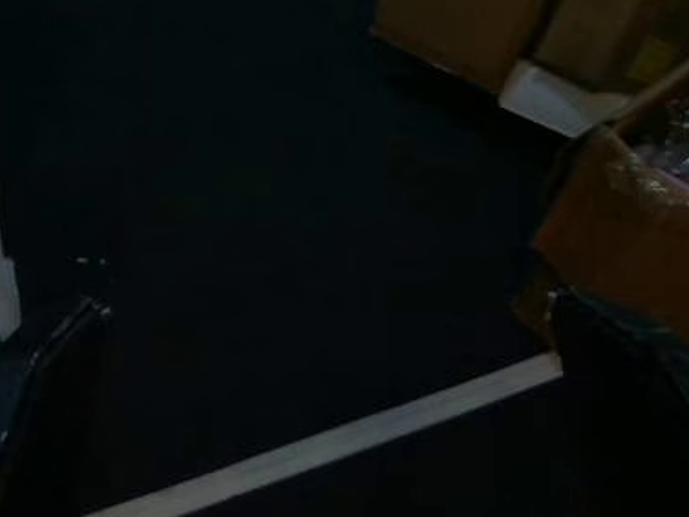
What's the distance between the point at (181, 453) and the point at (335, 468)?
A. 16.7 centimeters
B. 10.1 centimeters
A
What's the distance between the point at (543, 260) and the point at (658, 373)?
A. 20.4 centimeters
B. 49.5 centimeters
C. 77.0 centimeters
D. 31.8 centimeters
C
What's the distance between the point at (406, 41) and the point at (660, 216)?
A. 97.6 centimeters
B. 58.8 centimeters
B
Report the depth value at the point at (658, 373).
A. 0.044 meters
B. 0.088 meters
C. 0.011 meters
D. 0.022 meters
B
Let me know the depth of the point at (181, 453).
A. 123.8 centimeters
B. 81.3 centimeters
B
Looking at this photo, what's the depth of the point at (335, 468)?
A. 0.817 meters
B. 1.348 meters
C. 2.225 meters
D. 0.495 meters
A
